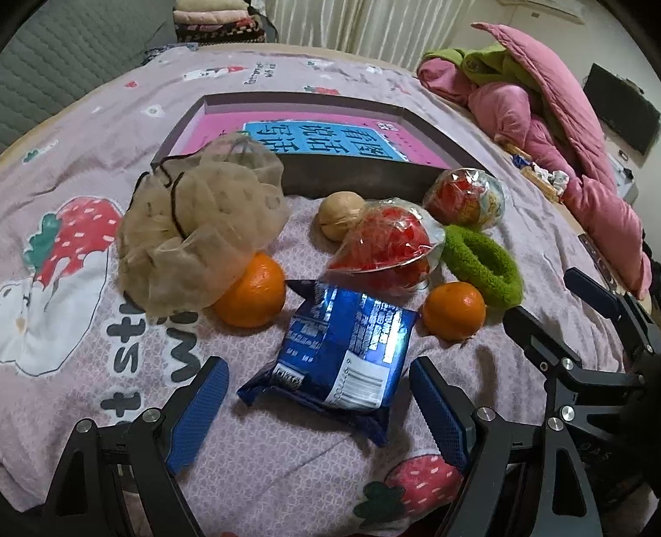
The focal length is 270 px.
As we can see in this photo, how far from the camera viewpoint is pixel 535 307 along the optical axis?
0.562 ft

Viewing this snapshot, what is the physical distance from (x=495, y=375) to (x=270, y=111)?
0.379m

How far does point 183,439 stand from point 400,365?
3.46 inches

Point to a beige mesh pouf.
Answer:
(201, 230)

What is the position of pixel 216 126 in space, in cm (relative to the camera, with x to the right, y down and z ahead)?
(-13.1, -17.0, 26.1)

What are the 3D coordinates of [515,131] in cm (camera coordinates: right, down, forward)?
(46.5, -35.4, 48.5)

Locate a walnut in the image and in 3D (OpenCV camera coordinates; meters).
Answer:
(341, 209), at (0.006, -0.035, 0.156)

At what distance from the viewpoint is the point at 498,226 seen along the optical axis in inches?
8.63

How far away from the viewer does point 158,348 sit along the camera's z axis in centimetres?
10.1

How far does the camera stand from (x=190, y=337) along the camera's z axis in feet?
0.359

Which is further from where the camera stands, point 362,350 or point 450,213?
point 450,213

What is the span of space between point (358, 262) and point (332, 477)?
103 mm

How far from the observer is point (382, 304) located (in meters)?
0.115

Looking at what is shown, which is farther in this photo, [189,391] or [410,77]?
[410,77]

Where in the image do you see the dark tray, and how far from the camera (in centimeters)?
(356, 176), 18.7 centimeters

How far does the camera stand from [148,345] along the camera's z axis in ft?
0.327

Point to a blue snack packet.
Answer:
[341,344]

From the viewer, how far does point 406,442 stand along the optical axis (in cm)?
10.3

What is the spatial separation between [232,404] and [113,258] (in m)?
0.110

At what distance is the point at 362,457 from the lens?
96 mm

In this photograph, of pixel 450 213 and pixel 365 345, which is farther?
pixel 450 213
